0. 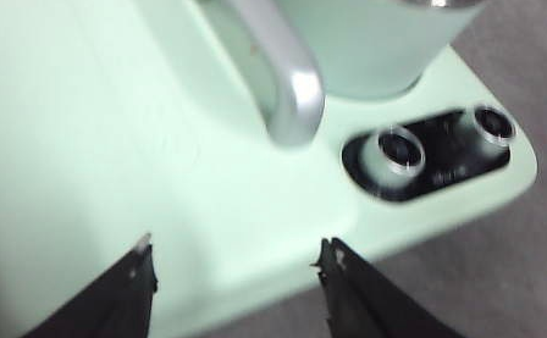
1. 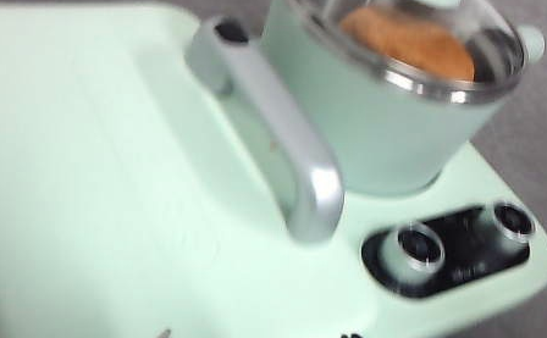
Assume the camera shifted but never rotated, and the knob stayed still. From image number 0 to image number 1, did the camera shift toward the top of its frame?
yes
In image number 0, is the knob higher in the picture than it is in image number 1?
yes
